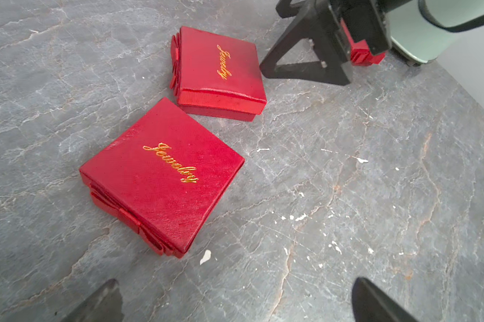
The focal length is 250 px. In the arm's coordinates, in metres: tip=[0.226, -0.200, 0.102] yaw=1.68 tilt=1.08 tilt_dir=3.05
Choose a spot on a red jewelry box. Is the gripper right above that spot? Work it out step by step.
Red jewelry box: at (159, 178)
Where the gripper would land: (187, 301)
Gap right in the picture ≈ -0.034 m
Gap up in the picture ≈ 0.067 m
Picture right, in the arm's axes = (cos(yaw), sin(yaw)) = (cos(1.68), sin(1.68)) = (-0.109, 0.994)
Picture up, in the arm's axes = (-sin(yaw), cos(yaw)) = (-0.994, -0.109)
Move = gap right · picture right + gap up · picture up = -0.034 · (-0.109, 0.994) + 0.067 · (-0.994, -0.109) = (-0.063, -0.041) m
Target = tip + move = (0.226, -0.200) + (-0.063, -0.041) = (0.163, -0.241) m
Length of the move = √((-0.063)² + (-0.041)²) = 0.075 m
Lined up (within 0.02 m)? 0.075 ≥ 0.02, so no
